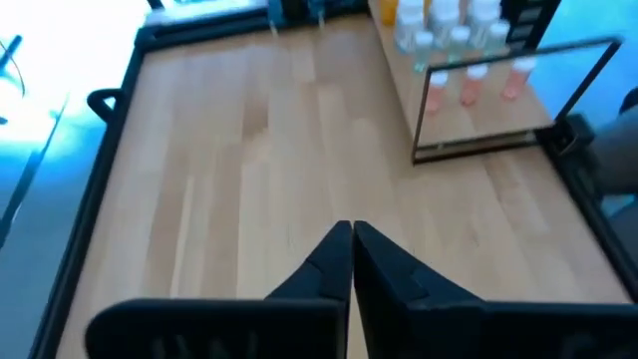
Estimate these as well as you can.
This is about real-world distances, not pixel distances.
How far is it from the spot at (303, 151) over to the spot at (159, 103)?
33 centimeters
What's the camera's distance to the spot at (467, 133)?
46 centimeters
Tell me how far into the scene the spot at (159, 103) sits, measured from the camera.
65 centimeters
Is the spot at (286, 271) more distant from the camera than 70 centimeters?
no
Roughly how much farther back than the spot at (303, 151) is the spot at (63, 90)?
157 centimeters
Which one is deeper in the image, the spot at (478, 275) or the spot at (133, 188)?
the spot at (133, 188)
